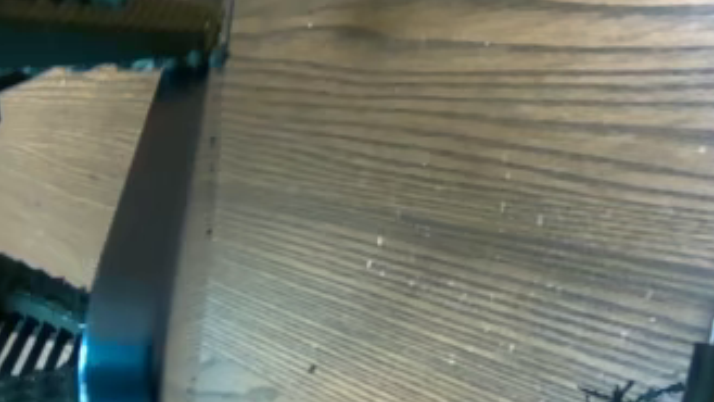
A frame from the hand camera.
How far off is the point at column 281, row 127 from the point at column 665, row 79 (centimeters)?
15.0 cm
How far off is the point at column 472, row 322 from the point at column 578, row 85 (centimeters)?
8.4 cm
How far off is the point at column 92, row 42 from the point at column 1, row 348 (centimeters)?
9.2 cm
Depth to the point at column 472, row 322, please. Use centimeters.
24.2 cm
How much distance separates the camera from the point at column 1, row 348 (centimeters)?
15.6 cm
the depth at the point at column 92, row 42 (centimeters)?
10.1 cm
